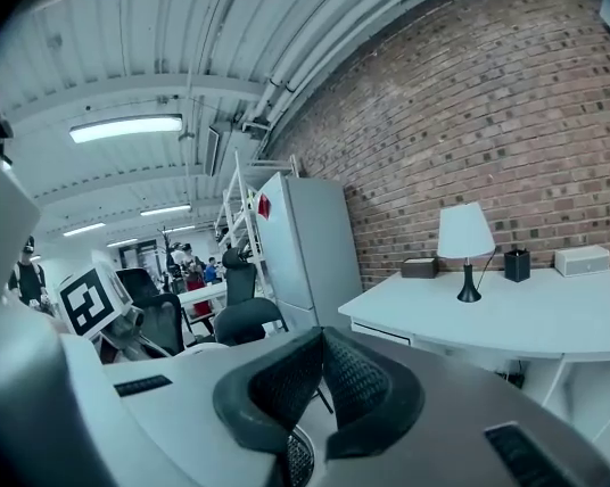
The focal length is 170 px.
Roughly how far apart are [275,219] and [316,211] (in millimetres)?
271

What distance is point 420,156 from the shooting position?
0.809 meters

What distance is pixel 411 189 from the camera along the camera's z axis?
91.0 cm

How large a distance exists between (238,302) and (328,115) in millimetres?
1821

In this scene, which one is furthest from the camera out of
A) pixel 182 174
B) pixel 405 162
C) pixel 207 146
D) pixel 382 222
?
pixel 182 174

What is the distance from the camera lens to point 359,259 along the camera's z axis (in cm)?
137.5

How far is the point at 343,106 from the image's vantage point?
116.3cm

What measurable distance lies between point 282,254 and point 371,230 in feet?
2.212

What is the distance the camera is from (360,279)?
1297 millimetres

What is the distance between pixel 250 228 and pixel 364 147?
3.641ft

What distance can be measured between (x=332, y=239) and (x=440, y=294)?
2.419 feet

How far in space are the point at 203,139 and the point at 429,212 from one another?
118.13 inches

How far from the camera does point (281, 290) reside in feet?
4.087

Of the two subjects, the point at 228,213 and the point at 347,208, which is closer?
the point at 347,208

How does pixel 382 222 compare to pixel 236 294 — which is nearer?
pixel 382 222

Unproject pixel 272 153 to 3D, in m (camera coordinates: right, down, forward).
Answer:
(-0.479, -1.279, 2.267)

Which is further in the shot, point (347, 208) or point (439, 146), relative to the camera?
point (347, 208)

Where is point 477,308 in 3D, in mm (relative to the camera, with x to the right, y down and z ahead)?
(596, 234, 404)

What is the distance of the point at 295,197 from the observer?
40.49 inches

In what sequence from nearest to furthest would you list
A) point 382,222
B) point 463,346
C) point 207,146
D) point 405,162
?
point 463,346 < point 405,162 < point 382,222 < point 207,146

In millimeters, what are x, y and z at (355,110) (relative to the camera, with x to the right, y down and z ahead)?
(366, -1026, 1084)

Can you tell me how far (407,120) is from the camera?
0.803m

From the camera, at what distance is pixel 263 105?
1.421 meters
